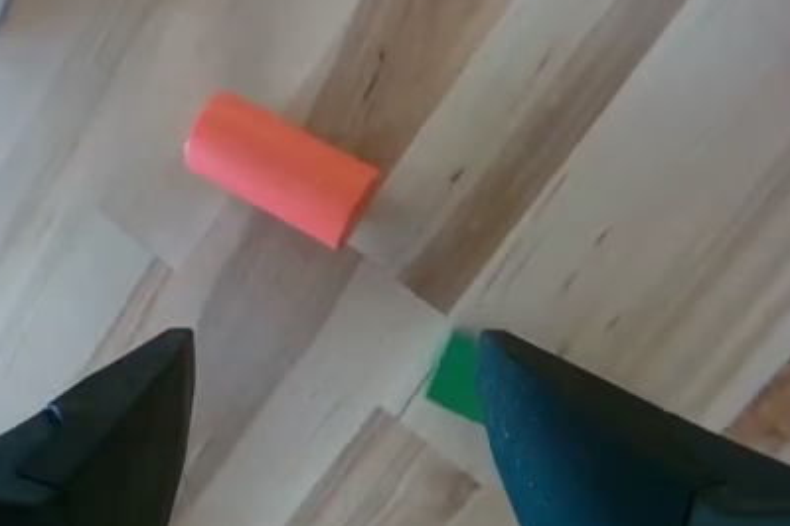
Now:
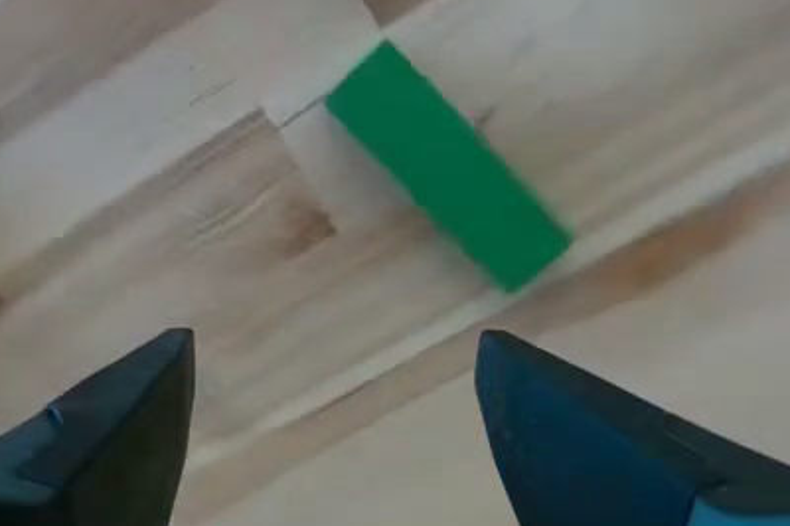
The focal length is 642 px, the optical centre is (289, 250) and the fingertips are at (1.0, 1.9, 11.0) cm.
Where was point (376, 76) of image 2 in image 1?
[458, 359]
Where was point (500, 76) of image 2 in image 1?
[558, 312]
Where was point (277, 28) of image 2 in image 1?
[365, 344]
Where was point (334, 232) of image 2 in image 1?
[478, 485]
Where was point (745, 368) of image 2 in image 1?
out of view
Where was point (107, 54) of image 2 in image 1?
[247, 410]
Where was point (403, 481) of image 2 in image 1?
out of view
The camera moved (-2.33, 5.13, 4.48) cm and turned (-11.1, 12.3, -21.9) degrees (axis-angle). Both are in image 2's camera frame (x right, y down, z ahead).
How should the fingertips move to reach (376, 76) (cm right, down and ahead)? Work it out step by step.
Match in image 1: (458, 359)
Lens distortion: small
With the camera's turn undone = (458, 359) rotated by (11.1, -12.3, 21.9) degrees = (290, 262)
Disparity in y = 262 - 76 = 186 px
Pixels from centre = 262 - 250 = 12 px
Depth = (focal length × move down - pixels from centre × move ahead) / disparity = (642 × 5.13 - 12 × 4.48) / 186 = (3293.46 - 53.76) / 186 = 3239.7 / 186 = 17.4 cm
Right of the camera = (x - centre x) × depth / focal length = (376 - 289) × 17.4 / 642 = 2.4 cm
Down from the camera = (y - centre y) × depth / focal length = (76 - 250) × 17.4 / 642 = -4.7 cm
Offset = (right, down, depth) - fingertips = (2.4, -4.7, 17.4) - (1.0, 1.9, 11.0) = (1.4, -6.6, 6.4) cm
Would the fingertips close on that exact spot? no
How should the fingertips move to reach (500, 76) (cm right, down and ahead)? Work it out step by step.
Match in image 1: (558, 312)
Lens distortion: small
With the camera's turn undone = (558, 312) rotated by (11.1, -12.3, 21.9) degrees = (392, 254)
Disparity in y = 254 - 76 = 178 px
Pixels from centre = 254 - 250 = 4 px
Depth = (focal length × move down - pixels from centre × move ahead) / disparity = (642 × 5.13 - 4 × 4.48) / 178 = (3293.46 - 17.92) / 178 = 3275.54 / 178 = 18.4 cm
Right of the camera = (x - centre x) × depth / focal length = (500 - 289) × 18.4 / 642 = 6.0 cm
Down from the camera = (y - centre y) × depth / focal length = (76 - 250) × 18.4 / 642 = -5.0 cm
Offset = (right, down, depth) - fingertips = (6.0, -5.0, 18.4) - (1.0, 1.9, 11.0) = (5.0, -6.9, 7.4) cm
Would the fingertips close on that exact spot? no
